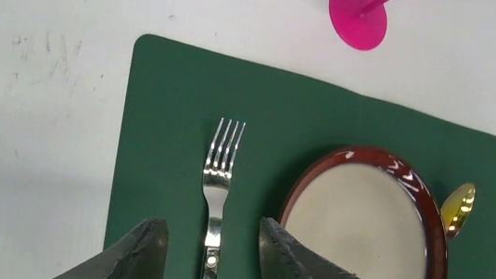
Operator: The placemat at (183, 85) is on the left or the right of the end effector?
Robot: left
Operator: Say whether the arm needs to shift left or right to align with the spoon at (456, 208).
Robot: right
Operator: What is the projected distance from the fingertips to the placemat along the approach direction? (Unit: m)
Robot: 0.165 metres
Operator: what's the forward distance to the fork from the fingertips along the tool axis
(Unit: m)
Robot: 0.113 metres
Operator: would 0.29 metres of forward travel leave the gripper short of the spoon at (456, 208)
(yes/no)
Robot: no
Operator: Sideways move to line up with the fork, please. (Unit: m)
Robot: 0.004 metres right
